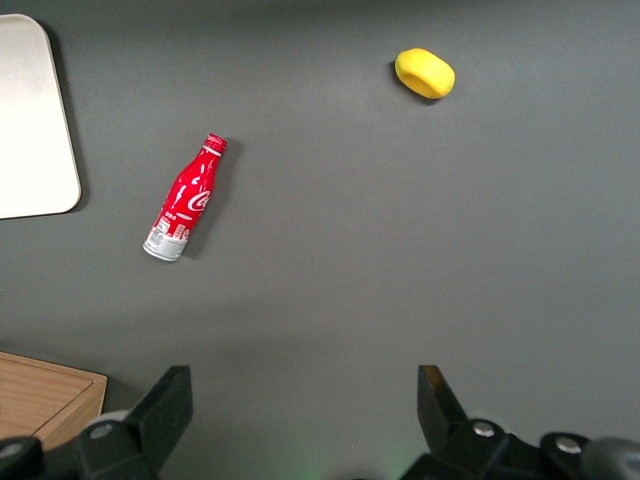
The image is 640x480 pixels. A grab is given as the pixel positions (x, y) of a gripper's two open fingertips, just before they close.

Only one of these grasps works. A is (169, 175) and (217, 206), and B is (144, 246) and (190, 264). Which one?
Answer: A

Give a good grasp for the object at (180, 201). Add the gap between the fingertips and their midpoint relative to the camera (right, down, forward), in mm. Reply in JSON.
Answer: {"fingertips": [[167, 185], [213, 208]], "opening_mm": 73, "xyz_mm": [-194, -64, 560]}

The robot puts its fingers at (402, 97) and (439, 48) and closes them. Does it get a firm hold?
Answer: Yes

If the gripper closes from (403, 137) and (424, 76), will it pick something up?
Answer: No

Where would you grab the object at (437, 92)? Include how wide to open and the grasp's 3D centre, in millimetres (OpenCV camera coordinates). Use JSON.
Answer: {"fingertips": [[412, 103], [434, 46]], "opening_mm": 82, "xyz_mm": [138, -231, 535]}

